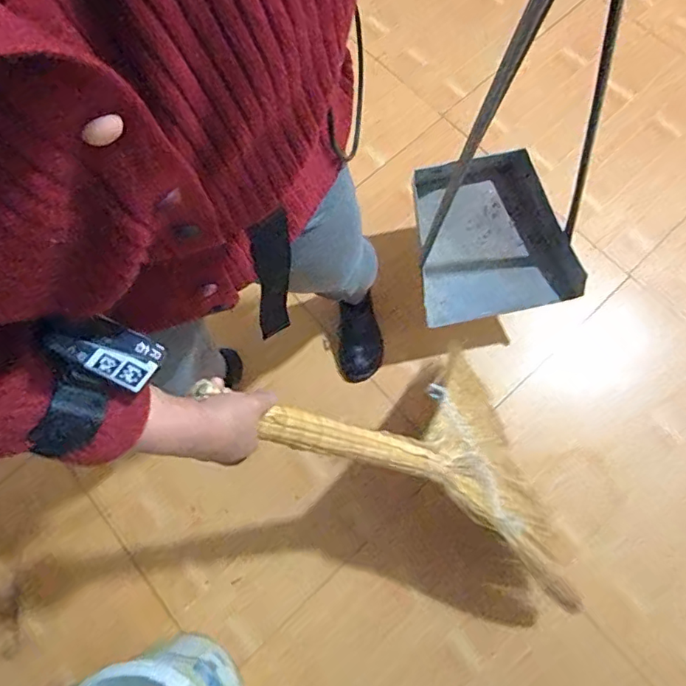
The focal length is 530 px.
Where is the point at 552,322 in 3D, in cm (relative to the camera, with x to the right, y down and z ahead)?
(50.5, -5.4, 126.5)

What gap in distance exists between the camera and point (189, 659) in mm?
937

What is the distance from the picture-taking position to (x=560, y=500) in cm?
118.0

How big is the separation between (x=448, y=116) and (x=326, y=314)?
0.653m

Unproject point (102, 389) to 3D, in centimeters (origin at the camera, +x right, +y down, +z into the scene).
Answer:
(-16.0, 2.9, 36.2)

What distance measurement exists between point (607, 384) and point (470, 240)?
46.8cm

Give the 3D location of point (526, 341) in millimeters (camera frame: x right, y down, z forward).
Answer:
(441, -10, 1270)

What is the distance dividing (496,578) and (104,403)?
95.6 cm

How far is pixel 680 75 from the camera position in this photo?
1.344 m

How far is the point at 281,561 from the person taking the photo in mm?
1182

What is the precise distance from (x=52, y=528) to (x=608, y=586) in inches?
45.48

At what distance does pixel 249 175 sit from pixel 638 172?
1.364 metres

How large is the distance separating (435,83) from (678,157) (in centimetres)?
64.7

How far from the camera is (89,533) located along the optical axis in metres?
1.175

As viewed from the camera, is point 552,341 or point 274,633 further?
point 552,341

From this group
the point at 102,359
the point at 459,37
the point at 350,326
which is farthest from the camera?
the point at 459,37

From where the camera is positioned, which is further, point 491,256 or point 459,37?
point 459,37

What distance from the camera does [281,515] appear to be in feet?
3.790

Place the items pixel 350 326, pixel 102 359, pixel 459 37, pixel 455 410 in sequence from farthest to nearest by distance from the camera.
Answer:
pixel 459 37 → pixel 350 326 → pixel 455 410 → pixel 102 359

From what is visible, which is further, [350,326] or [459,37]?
[459,37]

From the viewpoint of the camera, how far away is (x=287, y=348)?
45.66 inches

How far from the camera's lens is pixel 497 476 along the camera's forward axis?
0.914m

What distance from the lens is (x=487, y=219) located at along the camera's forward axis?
1.078 metres
